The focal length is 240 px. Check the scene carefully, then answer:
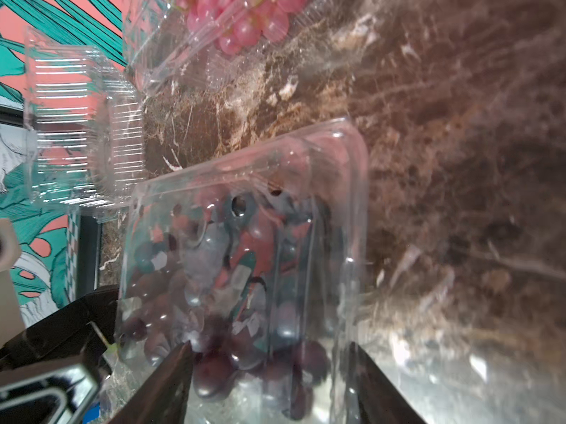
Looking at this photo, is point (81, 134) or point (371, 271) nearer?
point (371, 271)

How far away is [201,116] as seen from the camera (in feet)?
0.78

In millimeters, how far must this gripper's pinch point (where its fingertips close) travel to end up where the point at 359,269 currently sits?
73

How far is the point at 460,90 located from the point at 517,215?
5.6 centimetres

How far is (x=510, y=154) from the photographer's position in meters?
0.11

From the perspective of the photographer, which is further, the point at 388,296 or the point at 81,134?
the point at 81,134

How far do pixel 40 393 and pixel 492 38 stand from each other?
0.23 meters

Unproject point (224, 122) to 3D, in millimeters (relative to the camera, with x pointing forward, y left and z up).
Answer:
(217, 55, 77)

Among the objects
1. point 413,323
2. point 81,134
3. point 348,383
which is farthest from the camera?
point 81,134

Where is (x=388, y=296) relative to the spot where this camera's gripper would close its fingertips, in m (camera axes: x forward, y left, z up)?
(0.038, -0.063, 0.011)

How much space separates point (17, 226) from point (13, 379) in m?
0.67

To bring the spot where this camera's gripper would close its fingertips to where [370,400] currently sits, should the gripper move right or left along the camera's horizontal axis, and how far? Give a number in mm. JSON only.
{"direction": "right", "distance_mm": 33}

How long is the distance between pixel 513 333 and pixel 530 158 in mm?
66

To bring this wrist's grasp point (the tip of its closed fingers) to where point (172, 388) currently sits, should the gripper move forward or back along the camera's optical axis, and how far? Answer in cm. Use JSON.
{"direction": "back", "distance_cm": 2.3}

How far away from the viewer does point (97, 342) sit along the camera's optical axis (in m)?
0.17

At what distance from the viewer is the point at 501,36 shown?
109 millimetres

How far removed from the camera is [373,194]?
0.14 meters

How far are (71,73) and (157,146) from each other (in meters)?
0.10

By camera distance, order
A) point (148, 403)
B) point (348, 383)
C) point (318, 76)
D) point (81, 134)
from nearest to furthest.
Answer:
point (148, 403) → point (348, 383) → point (318, 76) → point (81, 134)

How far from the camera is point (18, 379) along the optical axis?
8.2 centimetres

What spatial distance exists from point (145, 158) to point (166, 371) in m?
0.33

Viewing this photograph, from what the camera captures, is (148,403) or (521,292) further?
(521,292)

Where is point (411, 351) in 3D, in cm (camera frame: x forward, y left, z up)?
(12.4, -6.4, -6.6)

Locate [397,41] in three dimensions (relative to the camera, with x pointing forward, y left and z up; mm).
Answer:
(132, -59, 83)

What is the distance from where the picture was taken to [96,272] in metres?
0.46

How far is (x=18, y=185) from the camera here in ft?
1.69

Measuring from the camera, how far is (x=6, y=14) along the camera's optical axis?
0.31 metres
